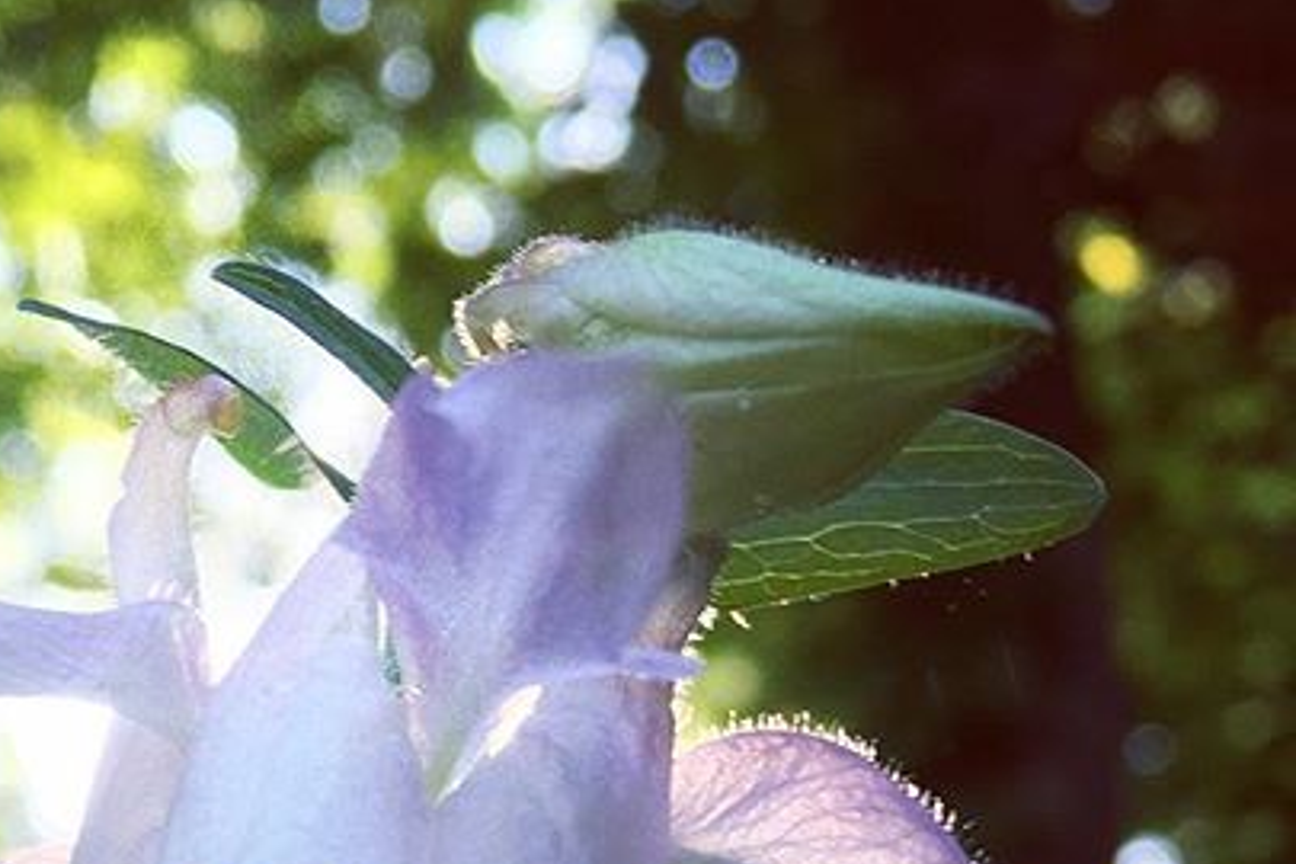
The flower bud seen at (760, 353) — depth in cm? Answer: Around 11.4 centimeters.
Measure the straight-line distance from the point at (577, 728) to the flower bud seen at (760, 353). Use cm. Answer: Around 1.3 centimeters.
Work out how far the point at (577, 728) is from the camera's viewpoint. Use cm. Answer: Around 12.2 centimeters.
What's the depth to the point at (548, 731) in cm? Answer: Around 12.2 centimeters.
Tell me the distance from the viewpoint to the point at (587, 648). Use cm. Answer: Around 11.8 centimeters.
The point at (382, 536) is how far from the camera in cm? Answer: Around 12.0 centimeters.
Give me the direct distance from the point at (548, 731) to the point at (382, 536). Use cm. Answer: Around 0.8 centimeters.
